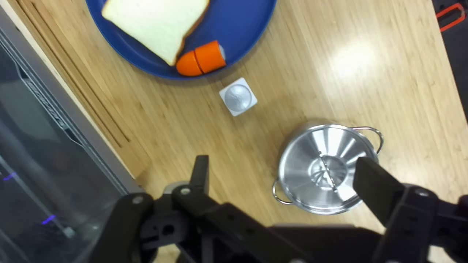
- Toward the white shaker in the image: is the lid moved up or down?
- up
- Is the measured width of the white shaker below 3 inches?
- yes
